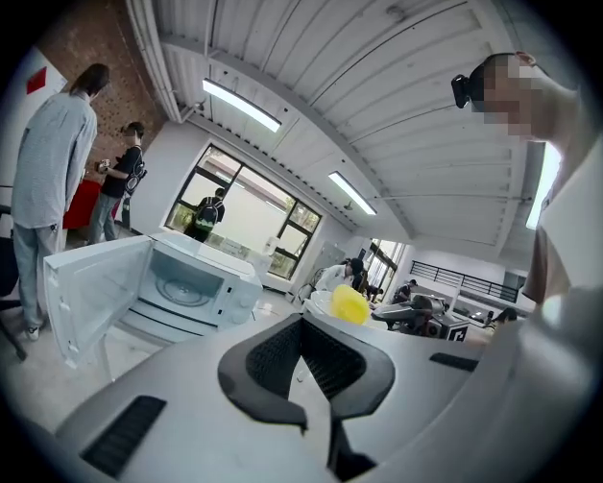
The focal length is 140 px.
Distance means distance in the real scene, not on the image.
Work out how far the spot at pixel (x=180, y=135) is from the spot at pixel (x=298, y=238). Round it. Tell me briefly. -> They're about 3.9m apart.
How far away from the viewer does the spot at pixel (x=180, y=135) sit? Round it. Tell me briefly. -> Maybe 2.2m.
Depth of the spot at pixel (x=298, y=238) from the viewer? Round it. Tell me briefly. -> That's 4.2m.
